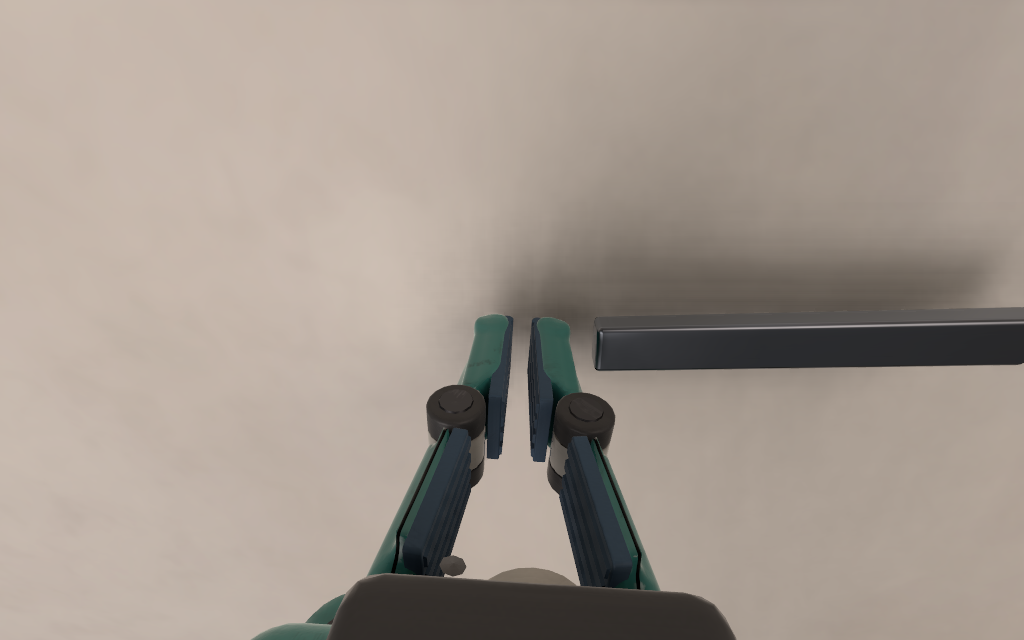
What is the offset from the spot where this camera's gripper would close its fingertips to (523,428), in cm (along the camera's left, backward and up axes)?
(-0.3, -5.6, -3.6)

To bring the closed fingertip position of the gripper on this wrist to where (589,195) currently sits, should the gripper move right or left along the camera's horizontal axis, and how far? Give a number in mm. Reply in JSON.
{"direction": "right", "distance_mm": 24}

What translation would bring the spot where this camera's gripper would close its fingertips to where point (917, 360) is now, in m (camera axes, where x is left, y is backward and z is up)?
(-0.131, 0.004, 0.003)

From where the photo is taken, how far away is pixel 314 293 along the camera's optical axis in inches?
6.26

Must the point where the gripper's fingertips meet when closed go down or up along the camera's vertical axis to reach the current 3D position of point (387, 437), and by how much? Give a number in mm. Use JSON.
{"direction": "down", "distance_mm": 42}

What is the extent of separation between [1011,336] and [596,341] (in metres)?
0.129

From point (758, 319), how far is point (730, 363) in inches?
0.66

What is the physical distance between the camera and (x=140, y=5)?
0.115m

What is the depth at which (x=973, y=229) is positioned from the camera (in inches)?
5.41

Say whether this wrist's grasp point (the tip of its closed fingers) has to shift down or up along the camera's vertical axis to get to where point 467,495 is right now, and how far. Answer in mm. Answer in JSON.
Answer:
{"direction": "down", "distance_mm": 28}

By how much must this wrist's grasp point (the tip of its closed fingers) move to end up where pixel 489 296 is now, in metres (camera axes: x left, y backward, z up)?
(0.012, -0.021, 0.025)

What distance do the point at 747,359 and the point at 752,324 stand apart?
1.3 centimetres

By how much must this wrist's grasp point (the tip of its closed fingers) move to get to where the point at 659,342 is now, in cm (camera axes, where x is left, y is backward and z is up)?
(-4.6, 0.4, 0.9)

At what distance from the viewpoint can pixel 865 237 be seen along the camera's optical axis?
0.140 metres

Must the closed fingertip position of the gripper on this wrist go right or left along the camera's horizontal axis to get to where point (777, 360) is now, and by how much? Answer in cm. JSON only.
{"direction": "right", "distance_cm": 8.6}

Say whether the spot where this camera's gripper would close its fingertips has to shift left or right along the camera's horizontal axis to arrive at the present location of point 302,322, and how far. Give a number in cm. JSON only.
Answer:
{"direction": "left", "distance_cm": 9.0}

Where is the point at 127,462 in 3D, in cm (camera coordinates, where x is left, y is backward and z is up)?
(20.5, -21.4, -7.6)

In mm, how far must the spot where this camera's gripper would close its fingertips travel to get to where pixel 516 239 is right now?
46

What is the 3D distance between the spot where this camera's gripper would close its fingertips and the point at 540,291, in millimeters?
35

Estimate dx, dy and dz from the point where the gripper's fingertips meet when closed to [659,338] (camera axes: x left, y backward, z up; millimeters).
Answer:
(-46, 5, 10)
